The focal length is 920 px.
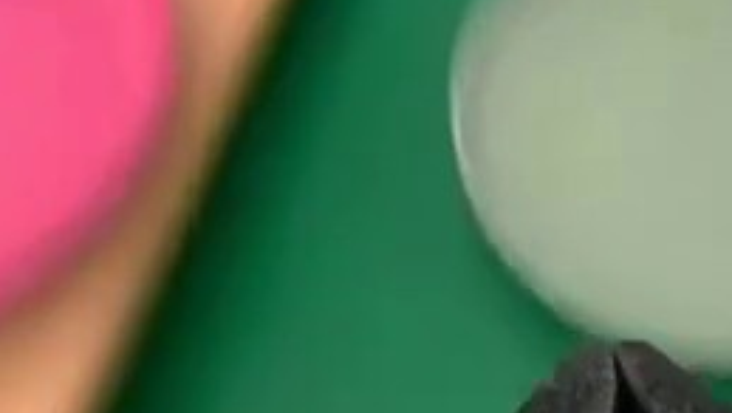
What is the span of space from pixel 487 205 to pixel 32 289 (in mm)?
154

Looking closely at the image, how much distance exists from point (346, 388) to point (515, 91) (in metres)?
0.13

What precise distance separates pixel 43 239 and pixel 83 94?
2.20 inches

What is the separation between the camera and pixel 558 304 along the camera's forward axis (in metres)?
0.32

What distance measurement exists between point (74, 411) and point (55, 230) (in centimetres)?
6.1

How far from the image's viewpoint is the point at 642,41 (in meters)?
0.35

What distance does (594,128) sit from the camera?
1.108 ft

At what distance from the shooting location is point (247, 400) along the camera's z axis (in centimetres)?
33.5

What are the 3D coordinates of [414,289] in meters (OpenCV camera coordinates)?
(0.019, 0.030, 0.337)

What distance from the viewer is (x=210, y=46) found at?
349mm

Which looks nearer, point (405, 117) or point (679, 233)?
point (679, 233)

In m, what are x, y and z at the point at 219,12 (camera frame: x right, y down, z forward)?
(-0.052, -0.071, 0.354)

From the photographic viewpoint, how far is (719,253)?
0.30 metres

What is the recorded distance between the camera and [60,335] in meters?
0.32

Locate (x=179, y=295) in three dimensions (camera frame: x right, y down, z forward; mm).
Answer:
(-67, 33, 357)

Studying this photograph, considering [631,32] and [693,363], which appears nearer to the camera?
[693,363]

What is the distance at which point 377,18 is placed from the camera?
0.39 metres

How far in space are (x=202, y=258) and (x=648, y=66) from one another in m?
0.19

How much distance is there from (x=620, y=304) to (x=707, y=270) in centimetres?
3.3

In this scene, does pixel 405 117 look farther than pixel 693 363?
Yes

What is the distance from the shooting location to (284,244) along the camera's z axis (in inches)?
14.04
